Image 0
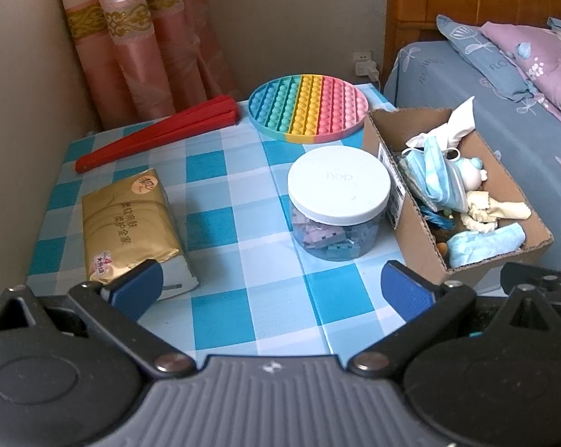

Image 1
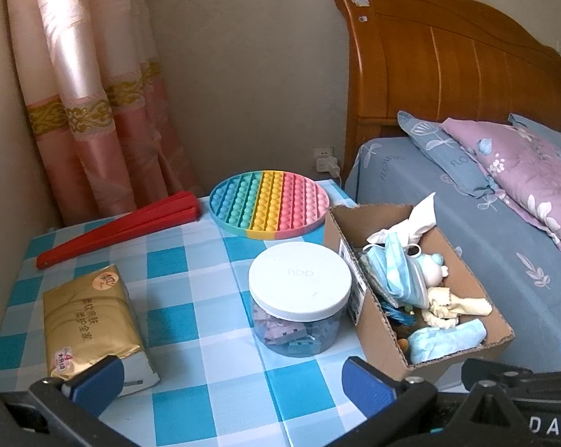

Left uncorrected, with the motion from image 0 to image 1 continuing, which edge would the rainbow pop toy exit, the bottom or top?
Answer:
Bottom.
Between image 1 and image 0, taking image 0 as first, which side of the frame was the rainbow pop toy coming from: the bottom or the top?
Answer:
The top.
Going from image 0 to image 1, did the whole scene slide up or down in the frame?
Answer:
Down.
